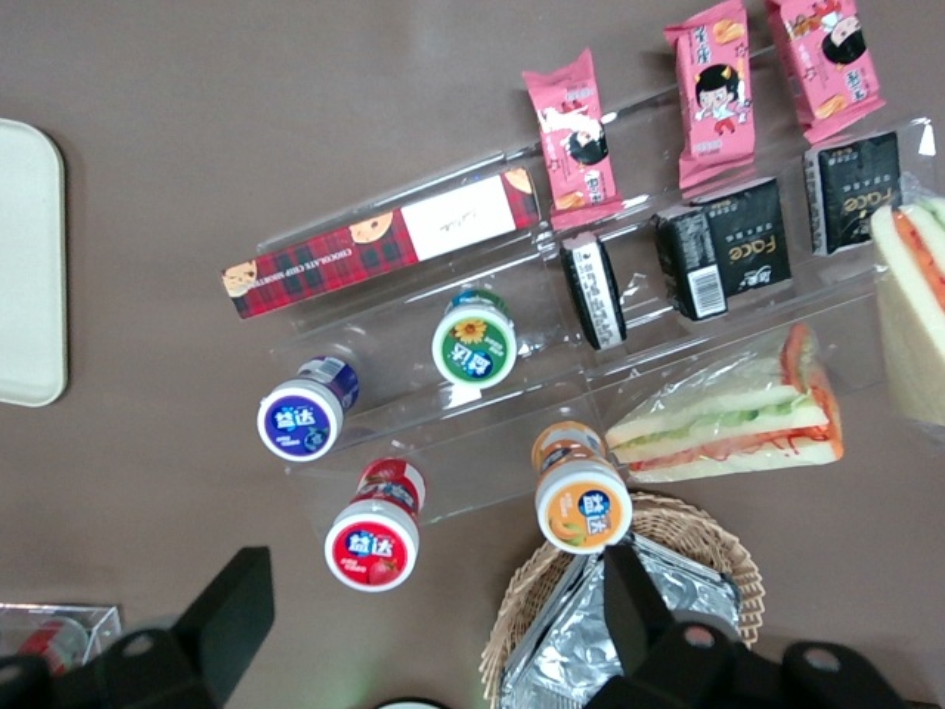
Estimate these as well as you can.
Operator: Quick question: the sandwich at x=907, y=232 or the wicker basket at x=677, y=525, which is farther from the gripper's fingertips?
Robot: wicker basket
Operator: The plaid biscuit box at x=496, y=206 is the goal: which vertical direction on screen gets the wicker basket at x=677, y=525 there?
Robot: up
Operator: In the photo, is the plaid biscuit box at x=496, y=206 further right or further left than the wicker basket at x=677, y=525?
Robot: left
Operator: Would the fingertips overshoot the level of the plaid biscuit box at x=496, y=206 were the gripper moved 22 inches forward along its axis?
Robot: yes
